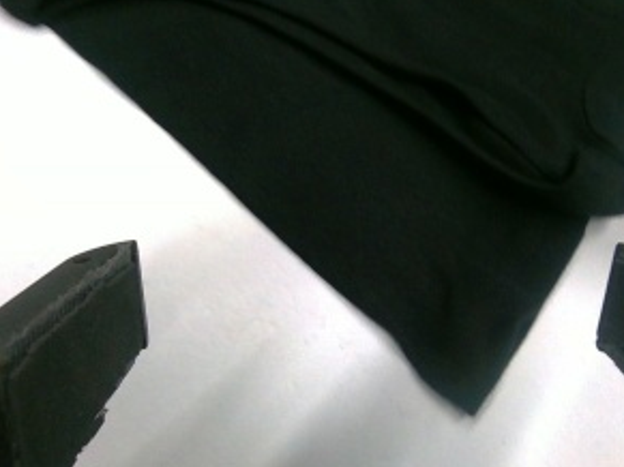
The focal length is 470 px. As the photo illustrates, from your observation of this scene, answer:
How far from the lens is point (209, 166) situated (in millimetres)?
168

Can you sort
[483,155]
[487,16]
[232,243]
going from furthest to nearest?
[487,16]
[483,155]
[232,243]

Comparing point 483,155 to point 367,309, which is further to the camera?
point 483,155

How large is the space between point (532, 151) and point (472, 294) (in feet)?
0.244

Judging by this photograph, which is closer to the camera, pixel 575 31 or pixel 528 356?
pixel 528 356

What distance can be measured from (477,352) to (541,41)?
19.3cm

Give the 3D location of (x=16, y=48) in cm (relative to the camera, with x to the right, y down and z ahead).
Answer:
(-11.7, -7.3, 18.7)

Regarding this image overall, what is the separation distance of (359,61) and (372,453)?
6.35 inches

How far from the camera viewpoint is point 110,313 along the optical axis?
0.245 feet

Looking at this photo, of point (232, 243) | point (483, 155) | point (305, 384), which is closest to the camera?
point (305, 384)

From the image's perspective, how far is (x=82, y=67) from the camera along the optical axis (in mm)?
186

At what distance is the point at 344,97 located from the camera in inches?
7.76

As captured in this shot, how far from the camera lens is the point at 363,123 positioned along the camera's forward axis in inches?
7.48

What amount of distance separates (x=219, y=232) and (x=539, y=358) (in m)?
0.111

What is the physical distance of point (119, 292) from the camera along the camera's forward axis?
0.077 m

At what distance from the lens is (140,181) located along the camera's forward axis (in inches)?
6.36

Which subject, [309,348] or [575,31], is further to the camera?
[575,31]

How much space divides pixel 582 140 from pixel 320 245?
13.5 centimetres

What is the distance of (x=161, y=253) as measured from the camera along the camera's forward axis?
14.8cm

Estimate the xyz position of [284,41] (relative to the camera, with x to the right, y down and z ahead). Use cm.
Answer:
(-1.2, -8.7, 21.1)

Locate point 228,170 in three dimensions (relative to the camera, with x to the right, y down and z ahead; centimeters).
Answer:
(-3.0, -2.3, 16.8)

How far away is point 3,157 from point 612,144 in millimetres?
231

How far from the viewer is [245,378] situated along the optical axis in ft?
0.428
